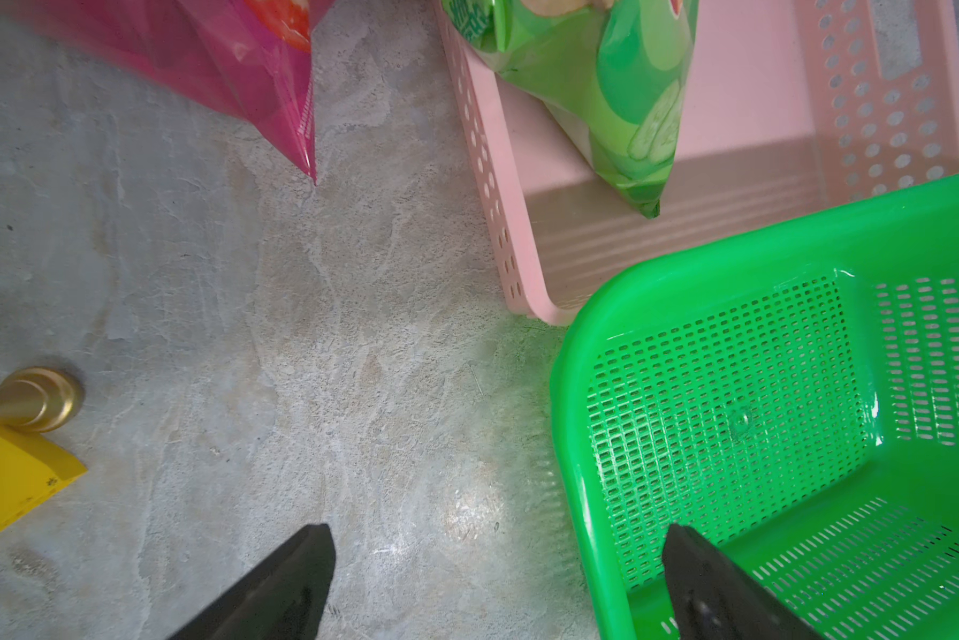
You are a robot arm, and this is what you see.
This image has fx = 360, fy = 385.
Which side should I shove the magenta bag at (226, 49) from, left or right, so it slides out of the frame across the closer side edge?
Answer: Right
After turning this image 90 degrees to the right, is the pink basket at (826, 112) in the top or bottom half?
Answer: Bottom
